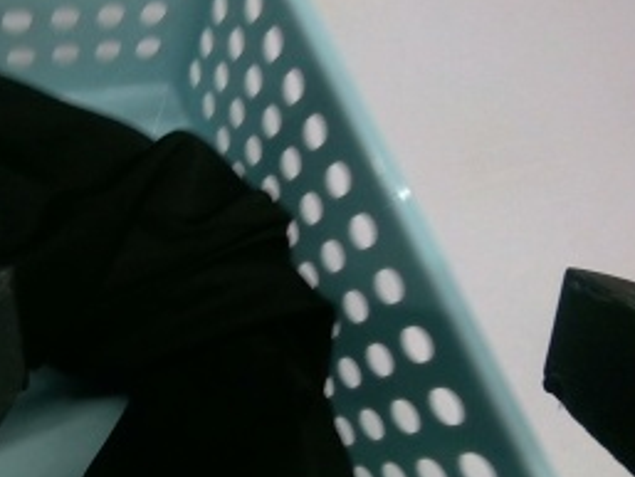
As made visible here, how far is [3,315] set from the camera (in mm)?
73

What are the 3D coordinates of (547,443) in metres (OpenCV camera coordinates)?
(0.091, 0.083, 0.228)

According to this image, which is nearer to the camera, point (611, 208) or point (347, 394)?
point (347, 394)

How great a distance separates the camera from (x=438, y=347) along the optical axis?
0.126 m

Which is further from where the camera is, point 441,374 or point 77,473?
point 77,473

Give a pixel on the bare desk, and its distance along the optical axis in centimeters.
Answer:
[579, 102], 33.7 centimeters

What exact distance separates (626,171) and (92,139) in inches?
11.73

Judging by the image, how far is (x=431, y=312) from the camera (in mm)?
126

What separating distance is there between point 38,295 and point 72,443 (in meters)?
0.059

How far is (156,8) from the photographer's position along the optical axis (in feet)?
0.596

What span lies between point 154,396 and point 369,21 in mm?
234

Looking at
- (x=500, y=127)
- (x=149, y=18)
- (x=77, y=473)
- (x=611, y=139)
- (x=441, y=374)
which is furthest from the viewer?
(x=611, y=139)

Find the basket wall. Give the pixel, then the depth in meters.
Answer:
(357, 238), 0.141 meters

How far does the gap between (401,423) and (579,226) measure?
193 millimetres

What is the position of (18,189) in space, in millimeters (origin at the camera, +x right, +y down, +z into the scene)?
(-75, -13, 126)

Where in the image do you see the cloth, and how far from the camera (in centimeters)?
(184,287), 13.7 centimeters

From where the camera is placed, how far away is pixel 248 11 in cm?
16.2

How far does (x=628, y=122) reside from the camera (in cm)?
34.7

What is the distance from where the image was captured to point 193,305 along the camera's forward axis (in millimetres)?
138

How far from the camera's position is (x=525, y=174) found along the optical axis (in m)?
0.292
